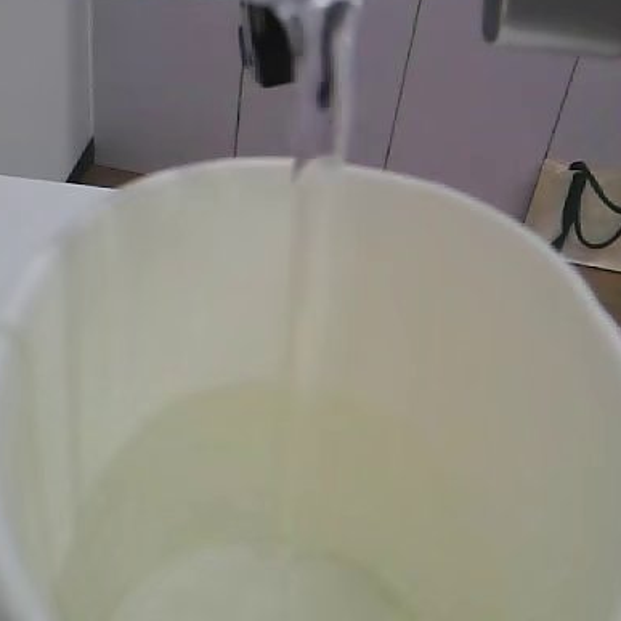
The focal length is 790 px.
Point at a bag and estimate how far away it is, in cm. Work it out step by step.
Position in the image: (605, 219)
Edge pixels: (588, 265), (609, 170)
Span in pixels = √((609 - 588)² + (265 - 170)²) = 97 px
Real span ≈ 26.6 cm
Distance = focal length · real span / span in pixels = 790 · 26.6 / 97 = 216.6 cm
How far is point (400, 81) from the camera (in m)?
2.045
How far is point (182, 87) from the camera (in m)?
2.112
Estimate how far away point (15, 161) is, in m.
1.472
